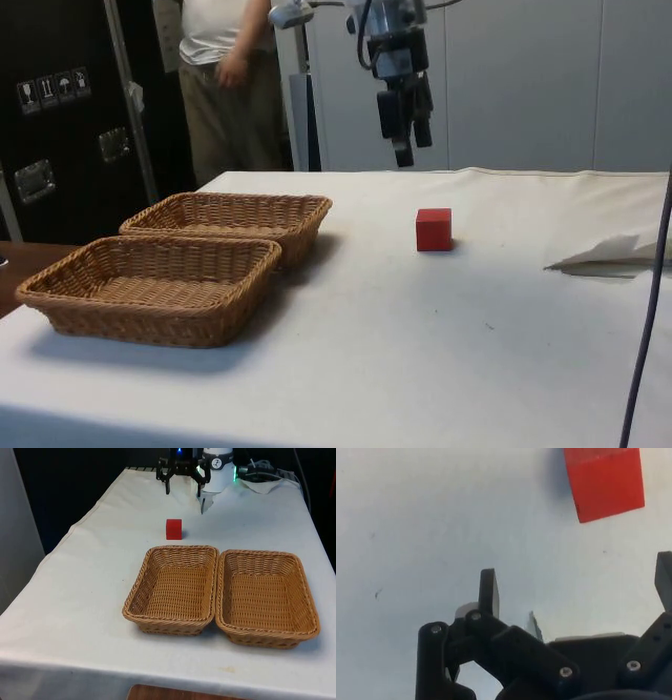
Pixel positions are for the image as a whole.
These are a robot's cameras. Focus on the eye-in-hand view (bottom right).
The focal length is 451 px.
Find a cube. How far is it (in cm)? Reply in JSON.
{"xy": [603, 480], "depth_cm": 31.3}
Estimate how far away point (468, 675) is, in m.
0.559
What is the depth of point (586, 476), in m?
0.311
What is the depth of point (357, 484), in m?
0.364
